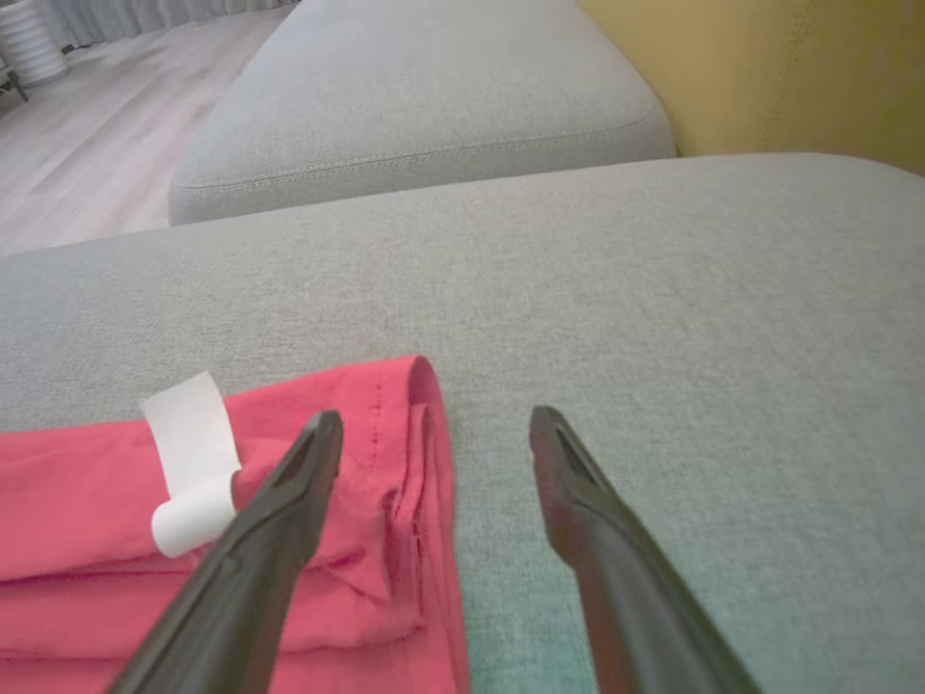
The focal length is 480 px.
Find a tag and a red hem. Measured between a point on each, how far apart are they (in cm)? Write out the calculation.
Tag: pixel (192, 464), depth ≈ 14.4 cm
Red hem: pixel (399, 453), depth ≈ 15.5 cm
Gap in the image plane ≈ 6.3 cm
Depth gap = 15.5 − 14.4 = 1.1 cm
Distance = √(gap in the image plane² + depth gap²) = √(6.3² + 1.1²) = 6.4 cm
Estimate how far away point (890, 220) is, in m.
0.251
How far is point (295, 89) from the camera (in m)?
0.541
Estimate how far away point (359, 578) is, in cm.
13.0
